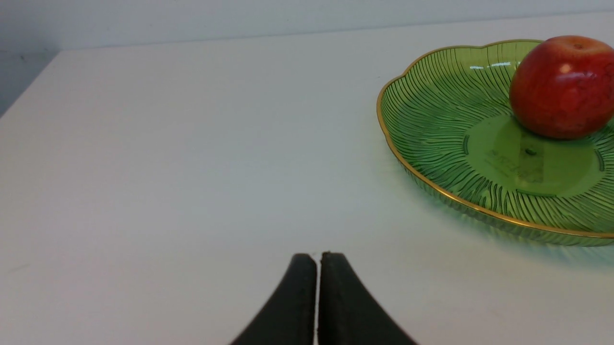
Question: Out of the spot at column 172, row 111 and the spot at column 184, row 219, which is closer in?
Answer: I'd say the spot at column 184, row 219.

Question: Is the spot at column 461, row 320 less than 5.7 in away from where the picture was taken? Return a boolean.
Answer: false

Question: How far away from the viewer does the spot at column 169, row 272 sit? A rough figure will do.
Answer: Its depth is about 12 in.

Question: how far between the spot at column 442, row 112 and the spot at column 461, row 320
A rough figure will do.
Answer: About 8 in, straight-line.

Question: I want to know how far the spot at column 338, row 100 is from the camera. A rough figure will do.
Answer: Roughly 18 in from the viewpoint.

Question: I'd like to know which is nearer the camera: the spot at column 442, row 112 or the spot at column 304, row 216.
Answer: Closer: the spot at column 304, row 216

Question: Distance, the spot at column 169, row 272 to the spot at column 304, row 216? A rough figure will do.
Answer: 4 in

